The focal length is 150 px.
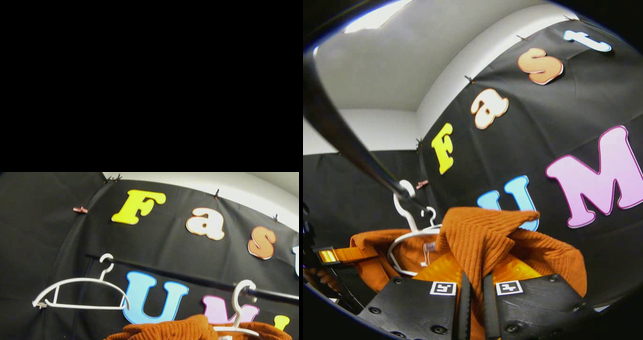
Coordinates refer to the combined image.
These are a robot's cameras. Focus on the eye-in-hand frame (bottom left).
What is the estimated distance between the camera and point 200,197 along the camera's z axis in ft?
2.97

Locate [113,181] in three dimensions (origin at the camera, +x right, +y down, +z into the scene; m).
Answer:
(-0.355, -0.776, 1.127)

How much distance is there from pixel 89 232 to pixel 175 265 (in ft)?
2.09

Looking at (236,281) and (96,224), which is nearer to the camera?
(236,281)

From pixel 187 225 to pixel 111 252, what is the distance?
0.49 meters

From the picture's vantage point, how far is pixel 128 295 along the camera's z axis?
741 millimetres

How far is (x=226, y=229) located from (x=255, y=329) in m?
0.77

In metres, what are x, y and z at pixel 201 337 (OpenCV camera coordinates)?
(0.042, 0.077, 0.096)

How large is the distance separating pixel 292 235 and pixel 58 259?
1725mm

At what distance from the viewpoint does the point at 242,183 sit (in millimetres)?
1359

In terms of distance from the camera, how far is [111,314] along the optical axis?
2.378ft

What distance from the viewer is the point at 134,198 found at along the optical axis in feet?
3.18

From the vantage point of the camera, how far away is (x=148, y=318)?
2.221 feet

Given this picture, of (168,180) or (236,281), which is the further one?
(168,180)

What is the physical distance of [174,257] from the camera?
30.29 inches

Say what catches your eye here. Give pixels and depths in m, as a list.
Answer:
- rail (289, 298): 0.133 m

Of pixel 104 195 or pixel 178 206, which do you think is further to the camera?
pixel 104 195

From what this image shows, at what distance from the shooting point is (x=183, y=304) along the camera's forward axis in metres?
0.68
